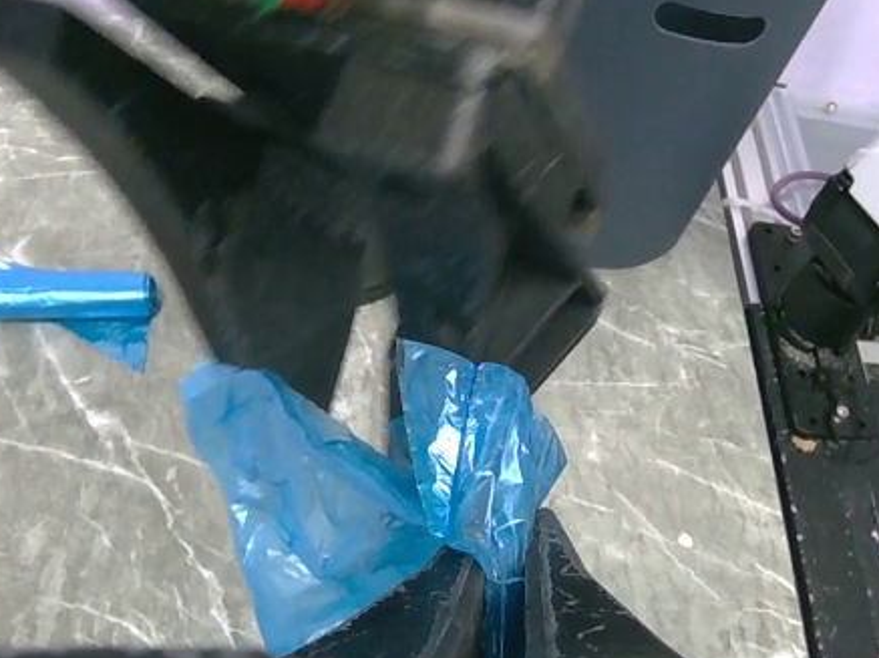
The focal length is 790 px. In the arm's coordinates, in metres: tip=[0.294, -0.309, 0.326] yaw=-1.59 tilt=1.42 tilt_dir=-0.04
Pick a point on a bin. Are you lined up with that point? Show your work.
Bin: pixel (684, 35)
Where the gripper would land if it went straight down: (515, 525)
Gap right in the picture ~ 0.093 m
Gap up in the picture ~ 0.339 m
Picture right, in the arm's axes = (cos(yaw), sin(yaw)) = (cos(-1.59), sin(-1.59)) = (-0.019, -1.000)
Picture up, in the arm's axes = (-sin(yaw), cos(yaw)) = (1.000, -0.019)
Move = gap right * picture right + gap up * picture up = 0.093 * (-0.019, -1.000) + 0.339 * (1.000, -0.019) = (0.337, -0.099) m
Goal = tip + move = (0.294, -0.309) + (0.337, -0.099) = (0.631, -0.408) m
Length of the move = sqrt(0.337**2 + (-0.099)**2) = 0.351 m
Lined up (within 0.02 m)? 0.351 >= 0.02, so no
